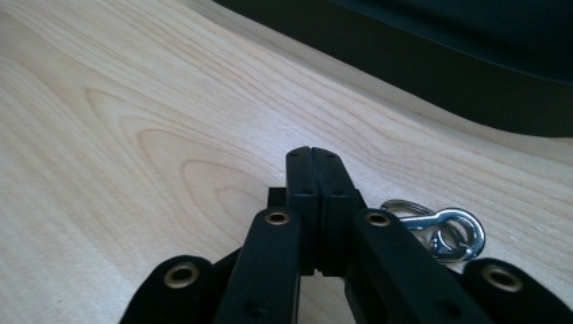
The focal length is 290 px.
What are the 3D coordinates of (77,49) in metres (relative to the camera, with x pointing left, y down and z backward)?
(0.123, -0.067, -0.172)

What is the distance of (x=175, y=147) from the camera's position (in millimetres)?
134

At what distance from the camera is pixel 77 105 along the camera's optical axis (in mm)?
150

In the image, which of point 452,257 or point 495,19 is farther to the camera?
point 495,19

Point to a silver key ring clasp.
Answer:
(443, 227)

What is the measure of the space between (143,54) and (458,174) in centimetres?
17.2

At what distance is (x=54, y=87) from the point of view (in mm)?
158

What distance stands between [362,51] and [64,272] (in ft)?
0.51

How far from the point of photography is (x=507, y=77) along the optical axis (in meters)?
0.11

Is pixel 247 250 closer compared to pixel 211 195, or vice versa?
pixel 247 250

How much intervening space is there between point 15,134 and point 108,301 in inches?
4.05

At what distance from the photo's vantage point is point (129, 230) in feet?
0.38

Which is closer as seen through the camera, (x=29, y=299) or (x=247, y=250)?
(x=247, y=250)

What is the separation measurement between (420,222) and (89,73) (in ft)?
0.59

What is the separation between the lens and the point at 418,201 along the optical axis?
0.377 ft

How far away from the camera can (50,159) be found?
13.5 centimetres

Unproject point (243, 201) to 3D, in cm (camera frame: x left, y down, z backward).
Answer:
(1.7, 1.6, -11.9)

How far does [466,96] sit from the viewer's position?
12.4 cm
